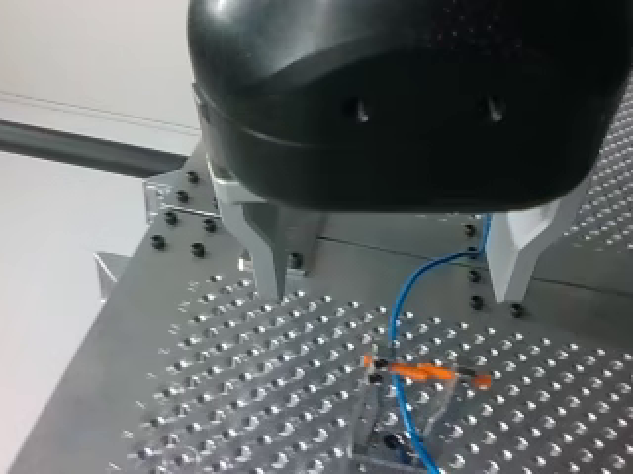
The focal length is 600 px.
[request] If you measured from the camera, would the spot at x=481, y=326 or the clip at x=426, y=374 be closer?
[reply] The clip at x=426, y=374.
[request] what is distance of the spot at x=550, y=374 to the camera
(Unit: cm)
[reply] Around 39.9cm.
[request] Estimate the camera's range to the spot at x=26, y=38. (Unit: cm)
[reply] Around 174.2cm.
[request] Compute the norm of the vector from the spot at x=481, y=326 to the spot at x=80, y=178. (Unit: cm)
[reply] Around 148.0cm.
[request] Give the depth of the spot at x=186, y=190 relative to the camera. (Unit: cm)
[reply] Around 50.6cm.
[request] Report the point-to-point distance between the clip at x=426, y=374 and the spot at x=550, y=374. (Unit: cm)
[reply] Around 25.8cm.
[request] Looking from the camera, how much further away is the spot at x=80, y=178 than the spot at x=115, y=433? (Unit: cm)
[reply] Around 134.6cm.
